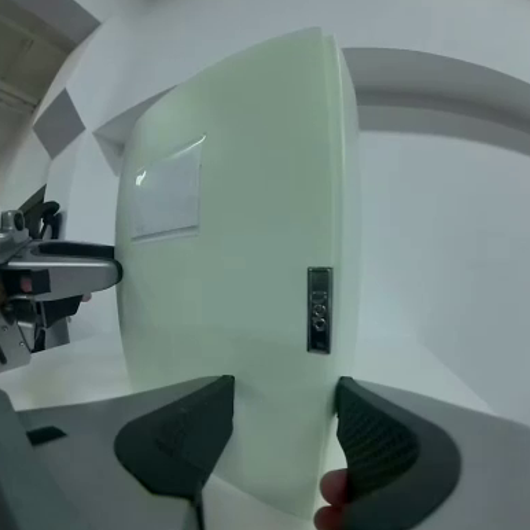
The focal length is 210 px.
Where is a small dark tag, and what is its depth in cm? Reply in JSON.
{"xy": [320, 309], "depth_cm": 8.2}
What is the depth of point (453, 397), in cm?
23.3
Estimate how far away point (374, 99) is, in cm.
48.2
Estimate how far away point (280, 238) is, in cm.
8.7
